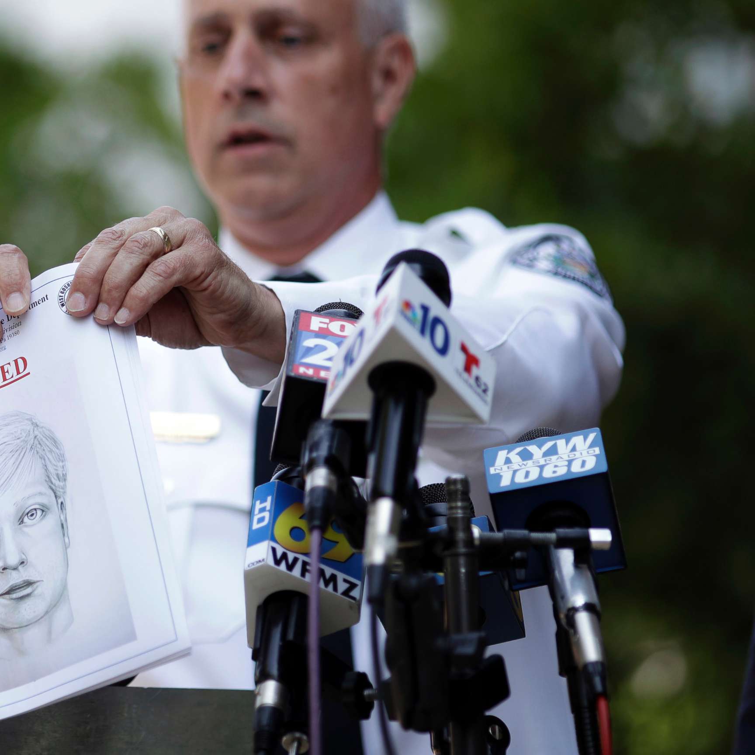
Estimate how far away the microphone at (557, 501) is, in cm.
598.5
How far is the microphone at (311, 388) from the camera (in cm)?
597.6
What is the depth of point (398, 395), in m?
5.88
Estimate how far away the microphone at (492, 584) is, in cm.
604.2
